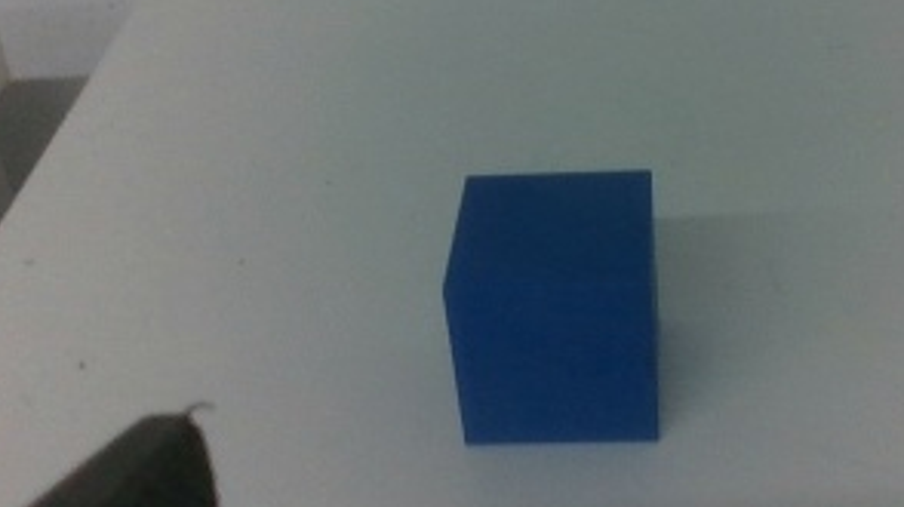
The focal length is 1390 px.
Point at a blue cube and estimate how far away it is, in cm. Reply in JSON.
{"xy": [551, 284], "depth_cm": 32.7}
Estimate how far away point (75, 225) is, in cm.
45.5
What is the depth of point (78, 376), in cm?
39.1
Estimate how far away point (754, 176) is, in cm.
45.3
